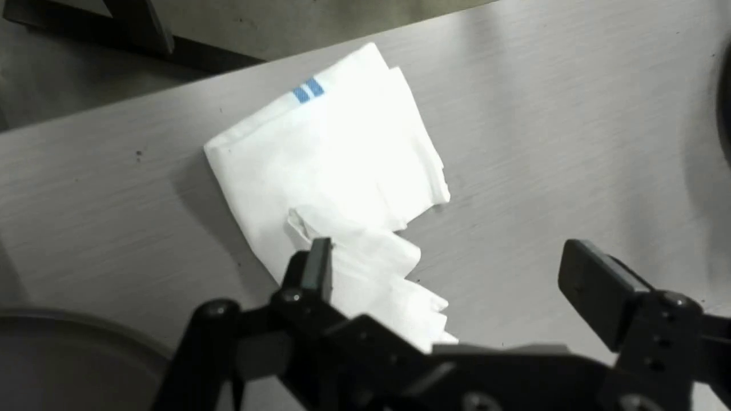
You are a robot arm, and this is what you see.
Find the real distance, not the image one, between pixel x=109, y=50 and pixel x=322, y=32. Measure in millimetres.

593

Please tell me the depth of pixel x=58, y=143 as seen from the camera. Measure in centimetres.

31.8

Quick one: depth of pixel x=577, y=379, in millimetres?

89

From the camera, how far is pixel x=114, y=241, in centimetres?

32.8

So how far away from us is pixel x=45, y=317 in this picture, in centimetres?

30.2

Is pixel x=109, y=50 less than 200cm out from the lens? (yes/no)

Yes.

